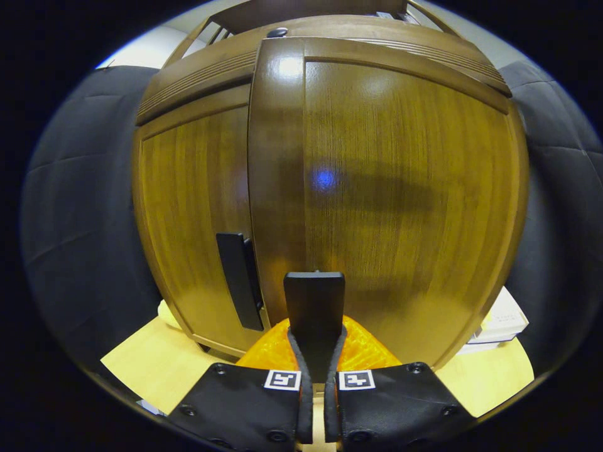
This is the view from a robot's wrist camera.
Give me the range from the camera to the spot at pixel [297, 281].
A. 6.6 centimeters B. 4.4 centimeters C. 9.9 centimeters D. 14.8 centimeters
C
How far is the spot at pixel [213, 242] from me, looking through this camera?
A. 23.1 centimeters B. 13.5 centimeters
A
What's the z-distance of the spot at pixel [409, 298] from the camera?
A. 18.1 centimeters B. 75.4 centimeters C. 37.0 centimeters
A
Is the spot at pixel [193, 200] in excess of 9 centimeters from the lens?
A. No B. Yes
B
